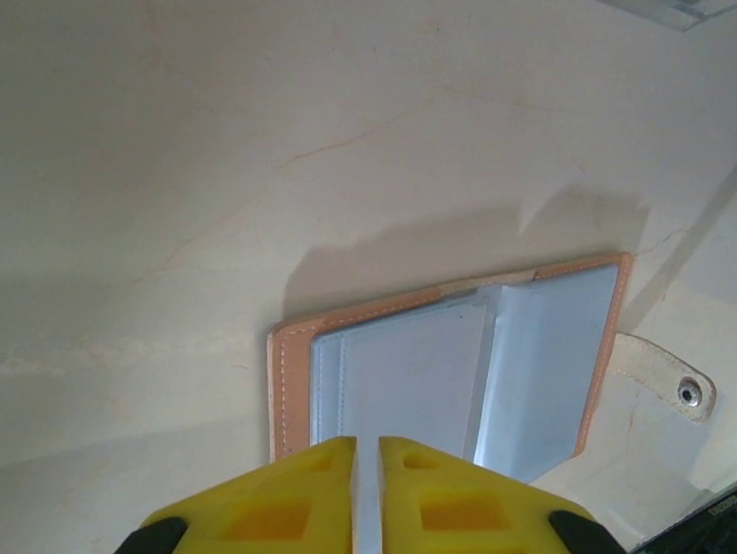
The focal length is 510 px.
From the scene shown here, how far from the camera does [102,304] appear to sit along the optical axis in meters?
0.113

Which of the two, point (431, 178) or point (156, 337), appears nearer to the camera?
point (156, 337)

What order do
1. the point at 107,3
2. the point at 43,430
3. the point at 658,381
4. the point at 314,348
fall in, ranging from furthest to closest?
the point at 658,381 → the point at 314,348 → the point at 43,430 → the point at 107,3

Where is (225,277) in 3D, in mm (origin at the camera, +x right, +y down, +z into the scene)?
(-36, 0, 126)

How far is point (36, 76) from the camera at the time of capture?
9.3cm

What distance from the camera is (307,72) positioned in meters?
0.119

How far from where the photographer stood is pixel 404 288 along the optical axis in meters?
0.159

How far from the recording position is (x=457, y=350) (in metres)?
0.170

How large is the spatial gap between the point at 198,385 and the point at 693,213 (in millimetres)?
230

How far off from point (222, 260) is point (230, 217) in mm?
11

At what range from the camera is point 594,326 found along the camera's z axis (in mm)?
211

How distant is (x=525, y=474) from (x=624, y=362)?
72 millimetres

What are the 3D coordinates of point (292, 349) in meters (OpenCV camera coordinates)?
(-0.021, 0.020, 0.141)

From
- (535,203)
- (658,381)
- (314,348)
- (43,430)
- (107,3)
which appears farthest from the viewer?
(658,381)

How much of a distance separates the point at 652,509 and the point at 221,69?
0.387 meters

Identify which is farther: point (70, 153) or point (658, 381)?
point (658, 381)

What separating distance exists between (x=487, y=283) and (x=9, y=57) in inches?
5.71

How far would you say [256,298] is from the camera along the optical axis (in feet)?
0.436

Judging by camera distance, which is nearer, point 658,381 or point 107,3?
point 107,3

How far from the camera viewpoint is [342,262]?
0.470 feet

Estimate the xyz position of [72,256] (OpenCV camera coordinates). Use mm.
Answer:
(-63, -4, 106)

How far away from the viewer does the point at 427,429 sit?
0.176 metres

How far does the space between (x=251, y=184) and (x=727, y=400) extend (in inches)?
14.64
